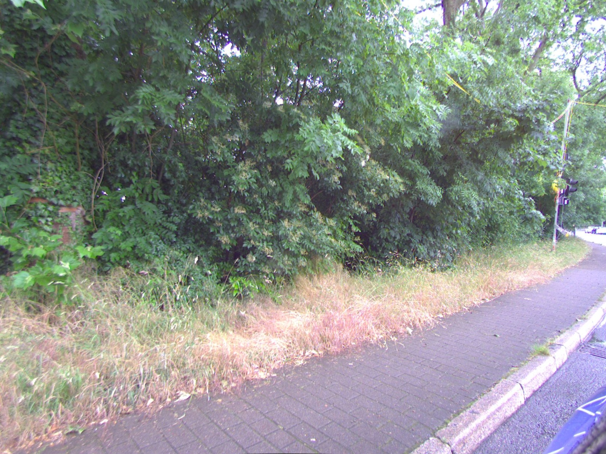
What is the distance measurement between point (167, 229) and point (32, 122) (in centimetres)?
171

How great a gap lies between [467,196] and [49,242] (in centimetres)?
634

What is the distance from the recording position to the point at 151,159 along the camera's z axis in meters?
4.36

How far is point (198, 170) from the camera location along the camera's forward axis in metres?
4.73

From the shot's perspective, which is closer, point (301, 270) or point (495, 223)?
point (301, 270)

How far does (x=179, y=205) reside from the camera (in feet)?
15.7

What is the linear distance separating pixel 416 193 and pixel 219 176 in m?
3.90

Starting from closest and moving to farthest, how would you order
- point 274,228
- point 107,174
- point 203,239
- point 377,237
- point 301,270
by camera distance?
point 107,174 < point 274,228 < point 203,239 < point 301,270 < point 377,237

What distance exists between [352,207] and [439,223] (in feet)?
13.1

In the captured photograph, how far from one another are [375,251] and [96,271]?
5721 millimetres

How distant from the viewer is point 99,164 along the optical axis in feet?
14.3

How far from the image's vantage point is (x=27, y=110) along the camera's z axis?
12.1ft

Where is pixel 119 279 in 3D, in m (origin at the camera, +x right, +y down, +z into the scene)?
(-2.00, 0.55, 4.02)

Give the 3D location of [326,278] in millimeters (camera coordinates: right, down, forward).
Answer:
(397, 835, 6371)

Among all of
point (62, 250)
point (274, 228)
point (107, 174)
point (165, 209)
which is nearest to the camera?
point (62, 250)

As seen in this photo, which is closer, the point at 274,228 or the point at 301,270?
the point at 274,228

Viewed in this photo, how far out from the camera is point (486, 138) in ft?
24.2

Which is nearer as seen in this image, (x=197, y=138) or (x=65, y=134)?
(x=65, y=134)

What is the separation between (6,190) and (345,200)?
14.7ft

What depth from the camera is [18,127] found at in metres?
3.70

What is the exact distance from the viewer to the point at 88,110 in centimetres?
360

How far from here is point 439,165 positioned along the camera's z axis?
7.60m

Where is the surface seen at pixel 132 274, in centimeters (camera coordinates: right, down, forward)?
(-183, 50, 397)
